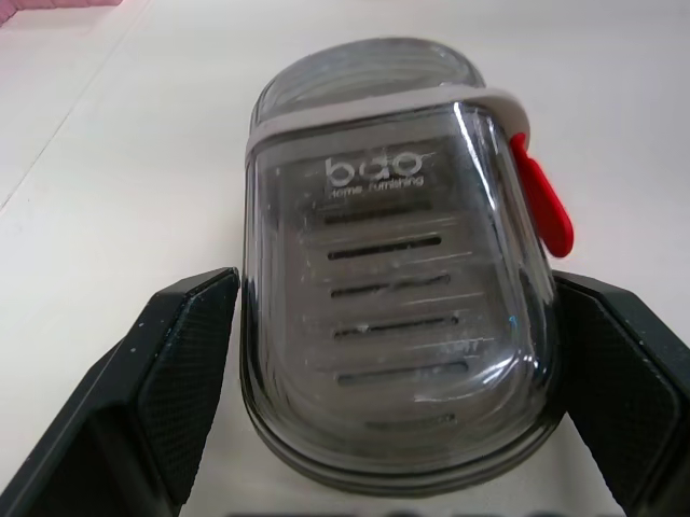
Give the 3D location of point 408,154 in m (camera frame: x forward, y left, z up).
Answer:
(0.093, -0.014, 0.023)

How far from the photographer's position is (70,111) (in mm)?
189

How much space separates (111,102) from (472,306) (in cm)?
18.7

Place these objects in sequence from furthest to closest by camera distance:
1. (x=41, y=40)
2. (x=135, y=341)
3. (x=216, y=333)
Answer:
(x=41, y=40) > (x=216, y=333) > (x=135, y=341)

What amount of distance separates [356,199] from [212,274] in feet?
0.118

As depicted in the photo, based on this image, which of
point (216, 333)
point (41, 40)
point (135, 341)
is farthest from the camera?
point (41, 40)

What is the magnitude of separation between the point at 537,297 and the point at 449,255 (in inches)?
0.72

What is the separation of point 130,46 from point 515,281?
8.76 inches

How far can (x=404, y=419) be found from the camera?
71 mm

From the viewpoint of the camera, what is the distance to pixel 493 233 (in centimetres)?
8.4

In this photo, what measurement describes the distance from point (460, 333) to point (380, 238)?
0.025 meters

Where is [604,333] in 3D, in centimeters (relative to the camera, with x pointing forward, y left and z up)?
(7.0, -4.4, -1.3)

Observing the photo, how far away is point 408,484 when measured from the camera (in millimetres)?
72

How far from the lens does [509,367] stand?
0.240 feet

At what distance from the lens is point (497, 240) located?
0.272 feet

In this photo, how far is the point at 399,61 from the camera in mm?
112

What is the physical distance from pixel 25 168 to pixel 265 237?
0.143 m

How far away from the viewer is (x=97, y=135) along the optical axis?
0.176 meters

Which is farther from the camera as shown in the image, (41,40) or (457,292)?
(41,40)

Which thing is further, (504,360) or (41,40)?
(41,40)

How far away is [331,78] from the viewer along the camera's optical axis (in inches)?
4.43

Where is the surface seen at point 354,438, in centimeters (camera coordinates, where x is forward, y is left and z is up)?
(7.3, -0.2, -3.1)

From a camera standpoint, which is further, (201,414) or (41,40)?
(41,40)
